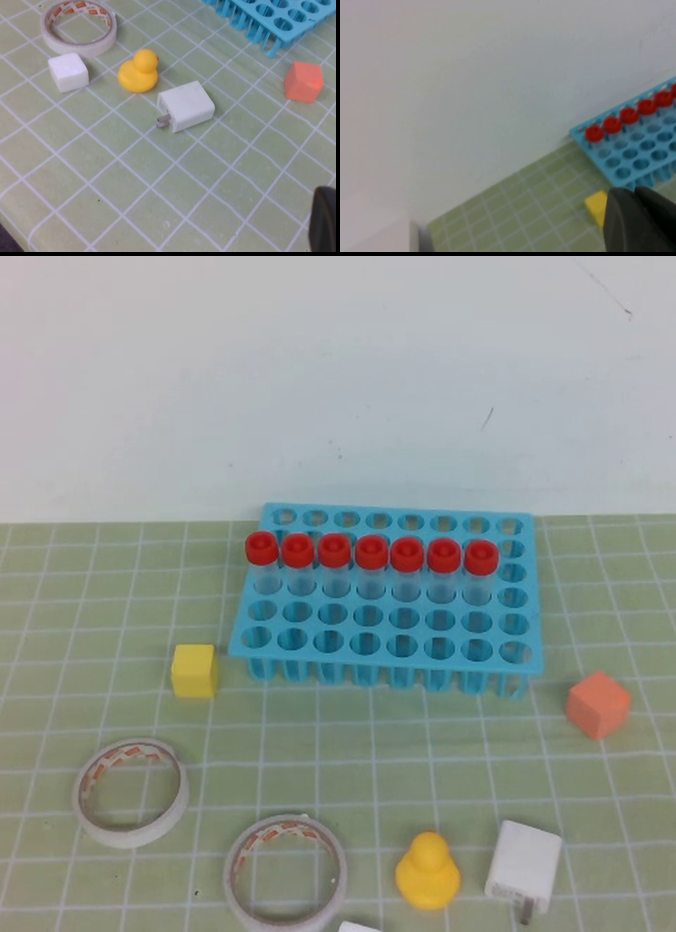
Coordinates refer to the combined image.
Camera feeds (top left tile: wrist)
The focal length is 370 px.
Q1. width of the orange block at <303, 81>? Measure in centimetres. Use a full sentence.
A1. The orange block at <303, 81> is approximately 5.3 centimetres in width.

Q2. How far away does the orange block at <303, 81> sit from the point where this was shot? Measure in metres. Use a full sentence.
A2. In camera coordinates, the orange block at <303, 81> has a depth of 0.464 metres.

